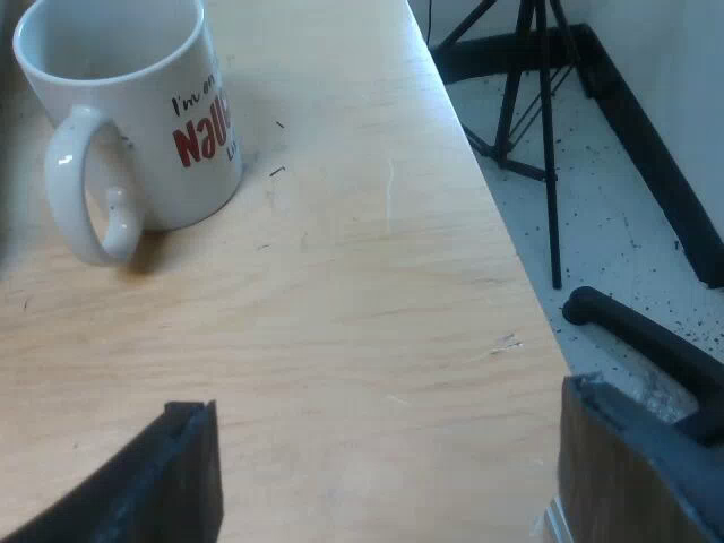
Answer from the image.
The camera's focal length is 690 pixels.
Is the white mug near (129, 112) at less than 10 cm from the camera? Reply YES or NO.
NO
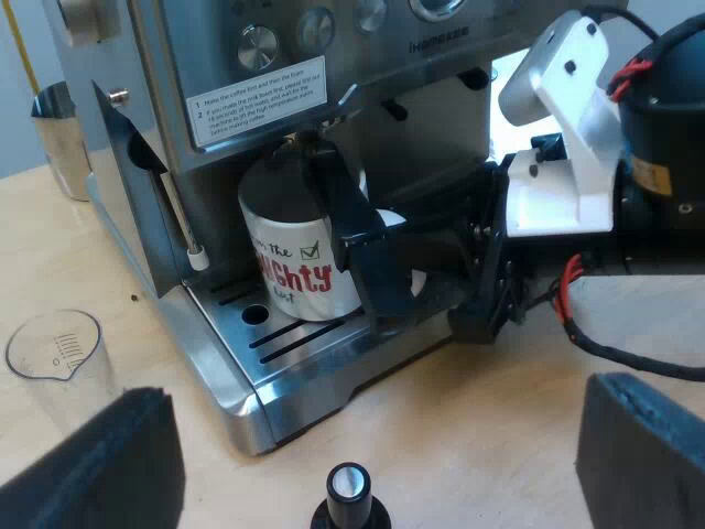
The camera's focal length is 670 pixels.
Is the spot at pixel (208, 268) at less than 20 cm from the camera? Reply YES or NO.
NO
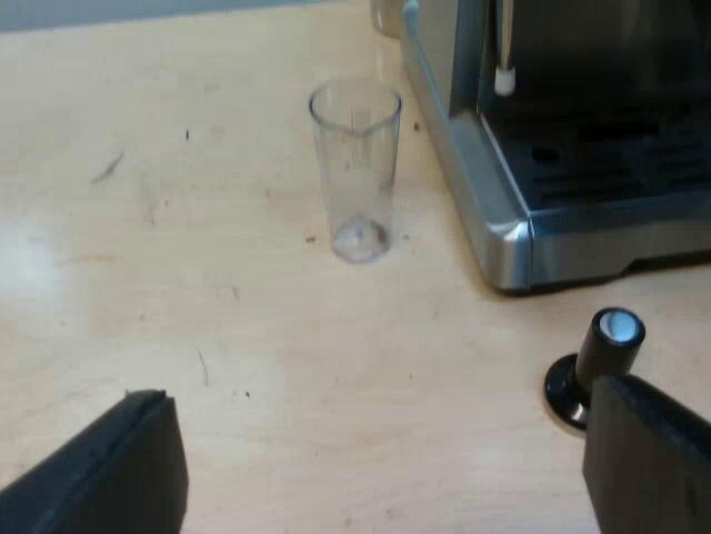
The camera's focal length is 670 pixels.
Is the espresso machine near (578, 145) at less than 20 cm from the camera? Reply YES or NO.
NO
